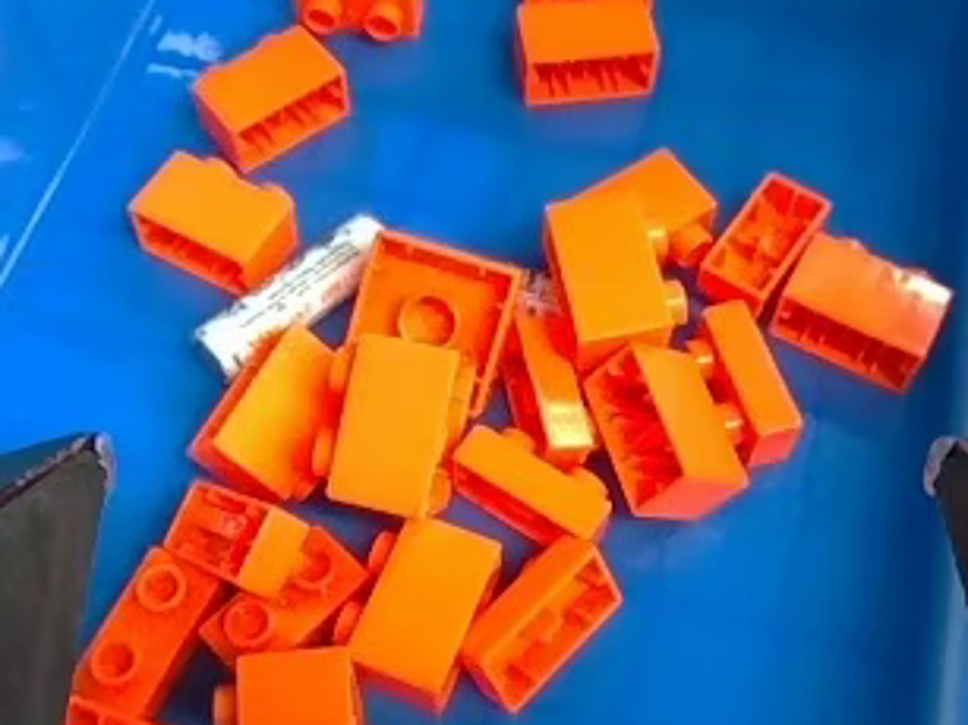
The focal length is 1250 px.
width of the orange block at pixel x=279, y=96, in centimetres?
2.3 cm.

